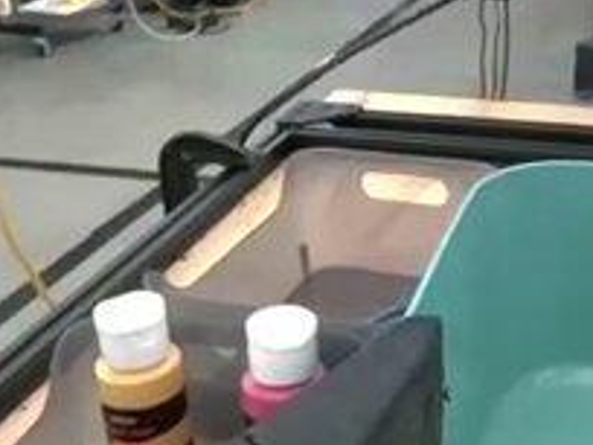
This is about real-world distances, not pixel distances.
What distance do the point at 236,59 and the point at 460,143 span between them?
3.353 metres

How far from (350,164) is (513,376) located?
0.294 metres

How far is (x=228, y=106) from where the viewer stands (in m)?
3.528

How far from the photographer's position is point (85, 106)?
3.625 meters

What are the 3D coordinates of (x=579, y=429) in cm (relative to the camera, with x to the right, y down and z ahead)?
(14.1, 10.4, 45.8)

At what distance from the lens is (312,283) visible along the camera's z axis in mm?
612

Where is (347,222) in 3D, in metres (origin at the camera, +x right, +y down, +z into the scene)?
(0.035, 0.000, 0.631)

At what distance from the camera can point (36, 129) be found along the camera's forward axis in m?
3.434

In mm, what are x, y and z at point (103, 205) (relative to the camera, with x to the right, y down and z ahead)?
(-524, -53, 2855)

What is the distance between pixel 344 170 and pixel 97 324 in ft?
1.116

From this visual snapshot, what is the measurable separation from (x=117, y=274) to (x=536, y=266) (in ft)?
0.889

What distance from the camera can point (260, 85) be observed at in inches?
146.46

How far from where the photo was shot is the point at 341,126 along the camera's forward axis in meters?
0.858

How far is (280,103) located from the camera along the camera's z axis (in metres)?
3.533

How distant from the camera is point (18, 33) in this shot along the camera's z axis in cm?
424.1

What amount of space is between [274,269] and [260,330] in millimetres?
226

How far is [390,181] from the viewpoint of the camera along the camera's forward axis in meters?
0.696
